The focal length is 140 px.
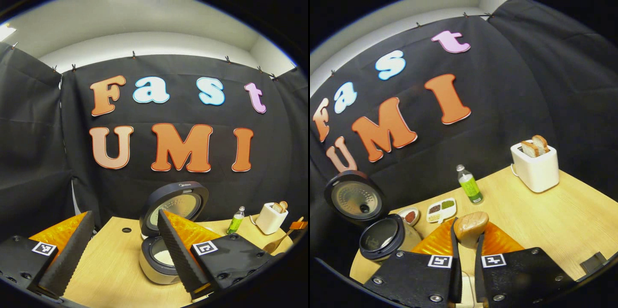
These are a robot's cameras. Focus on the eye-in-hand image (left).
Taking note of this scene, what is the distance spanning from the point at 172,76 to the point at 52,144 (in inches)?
40.67

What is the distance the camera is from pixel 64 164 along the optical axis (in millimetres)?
911

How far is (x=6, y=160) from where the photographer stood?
1.286ft

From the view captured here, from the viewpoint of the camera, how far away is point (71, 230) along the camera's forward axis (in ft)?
0.281

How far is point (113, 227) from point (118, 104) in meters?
0.936

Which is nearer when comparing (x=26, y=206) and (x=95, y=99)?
(x=26, y=206)

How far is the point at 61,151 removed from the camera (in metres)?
0.899

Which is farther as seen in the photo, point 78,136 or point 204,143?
point 78,136

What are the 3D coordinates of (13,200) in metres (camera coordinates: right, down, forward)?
(-0.721, 0.289, 0.387)

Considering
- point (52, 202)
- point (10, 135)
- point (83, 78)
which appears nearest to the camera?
point (10, 135)

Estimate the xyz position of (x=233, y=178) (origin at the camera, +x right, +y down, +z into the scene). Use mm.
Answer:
(542, 179, 796)

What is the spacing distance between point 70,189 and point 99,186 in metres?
0.268

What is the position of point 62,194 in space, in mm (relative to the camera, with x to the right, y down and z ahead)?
(-680, 361, 824)

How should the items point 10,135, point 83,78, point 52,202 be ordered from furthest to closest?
point 83,78, point 52,202, point 10,135

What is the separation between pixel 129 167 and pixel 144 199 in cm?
26.6

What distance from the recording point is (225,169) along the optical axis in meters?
0.798

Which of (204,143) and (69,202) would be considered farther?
(69,202)

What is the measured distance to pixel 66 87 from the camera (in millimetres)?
877

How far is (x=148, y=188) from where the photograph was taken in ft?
2.842

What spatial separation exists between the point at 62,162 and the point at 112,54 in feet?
3.797

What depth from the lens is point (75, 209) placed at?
37.72 inches

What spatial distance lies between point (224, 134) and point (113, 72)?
3.056 ft

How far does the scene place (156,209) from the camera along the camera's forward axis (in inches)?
15.73
